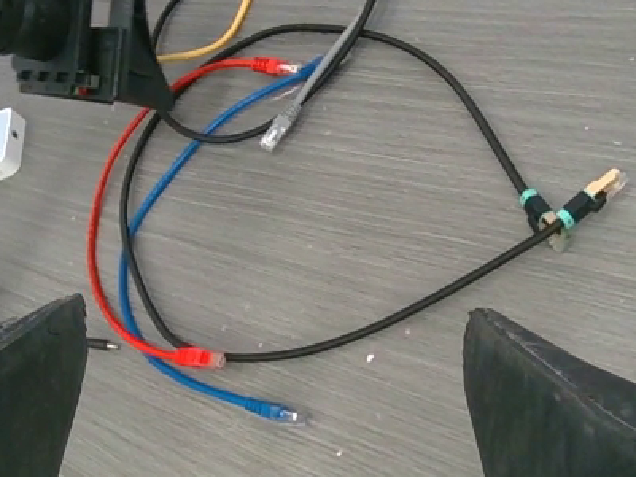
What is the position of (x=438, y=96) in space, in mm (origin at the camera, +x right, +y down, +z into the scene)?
(87, -104, 510)

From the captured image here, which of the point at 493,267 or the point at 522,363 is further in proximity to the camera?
the point at 493,267

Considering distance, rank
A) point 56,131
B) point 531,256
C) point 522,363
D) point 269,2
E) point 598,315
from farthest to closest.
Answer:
point 56,131, point 269,2, point 531,256, point 598,315, point 522,363

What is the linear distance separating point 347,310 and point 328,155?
0.422 ft

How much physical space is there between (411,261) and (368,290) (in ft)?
0.112

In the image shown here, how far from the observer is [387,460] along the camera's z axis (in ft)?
1.349

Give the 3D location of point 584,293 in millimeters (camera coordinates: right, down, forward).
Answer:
(155, 32, 410)

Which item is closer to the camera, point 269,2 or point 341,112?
point 341,112

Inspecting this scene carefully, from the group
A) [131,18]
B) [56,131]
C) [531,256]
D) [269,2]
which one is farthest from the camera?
[56,131]

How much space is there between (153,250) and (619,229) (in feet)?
1.120

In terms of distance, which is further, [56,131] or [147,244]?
[56,131]

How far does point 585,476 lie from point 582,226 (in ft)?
1.185

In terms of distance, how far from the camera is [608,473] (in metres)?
0.084

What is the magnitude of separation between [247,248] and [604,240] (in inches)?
9.64

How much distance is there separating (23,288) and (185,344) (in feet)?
0.643

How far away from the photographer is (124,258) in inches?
21.90

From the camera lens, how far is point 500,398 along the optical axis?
0.123 m

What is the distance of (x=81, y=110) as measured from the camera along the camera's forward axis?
2.186ft

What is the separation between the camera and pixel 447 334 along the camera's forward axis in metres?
0.430

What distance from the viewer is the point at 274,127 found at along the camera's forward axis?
534 millimetres

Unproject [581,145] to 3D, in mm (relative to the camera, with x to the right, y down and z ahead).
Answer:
(168, -60, 450)

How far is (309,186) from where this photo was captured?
1.706ft

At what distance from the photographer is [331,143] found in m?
0.529
